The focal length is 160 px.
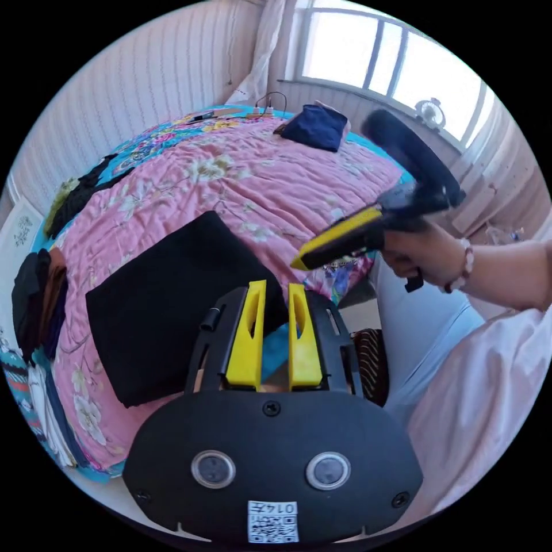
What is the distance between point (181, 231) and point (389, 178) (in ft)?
2.354

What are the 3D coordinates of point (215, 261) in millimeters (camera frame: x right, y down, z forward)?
(-95, -32, 235)

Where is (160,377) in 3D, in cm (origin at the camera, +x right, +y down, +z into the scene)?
(-15.6, 12.6, 15.8)

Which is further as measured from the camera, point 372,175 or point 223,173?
point 372,175

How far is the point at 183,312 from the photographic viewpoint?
0.196m

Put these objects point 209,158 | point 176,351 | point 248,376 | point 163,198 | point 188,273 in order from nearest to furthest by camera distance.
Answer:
point 248,376 < point 176,351 < point 188,273 < point 163,198 < point 209,158

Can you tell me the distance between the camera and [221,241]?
24.6 cm

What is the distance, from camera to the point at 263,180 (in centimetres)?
35.6

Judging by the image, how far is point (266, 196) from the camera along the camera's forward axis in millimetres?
331

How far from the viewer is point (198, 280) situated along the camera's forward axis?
219 mm

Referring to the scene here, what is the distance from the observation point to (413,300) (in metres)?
0.239

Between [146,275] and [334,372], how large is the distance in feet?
0.917

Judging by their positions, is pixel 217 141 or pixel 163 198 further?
pixel 217 141

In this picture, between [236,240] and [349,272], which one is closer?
[236,240]

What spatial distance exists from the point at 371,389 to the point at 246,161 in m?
0.642

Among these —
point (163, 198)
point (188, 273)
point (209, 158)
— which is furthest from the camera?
point (209, 158)

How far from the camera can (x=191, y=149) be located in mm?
438

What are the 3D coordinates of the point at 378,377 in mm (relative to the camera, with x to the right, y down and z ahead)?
(187, 179, 240)

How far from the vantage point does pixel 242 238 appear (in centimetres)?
27.9

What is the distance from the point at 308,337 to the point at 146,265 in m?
0.275

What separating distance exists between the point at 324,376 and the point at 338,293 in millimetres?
283

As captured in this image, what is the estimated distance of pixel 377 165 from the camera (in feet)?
1.661

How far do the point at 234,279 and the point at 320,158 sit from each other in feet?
1.710
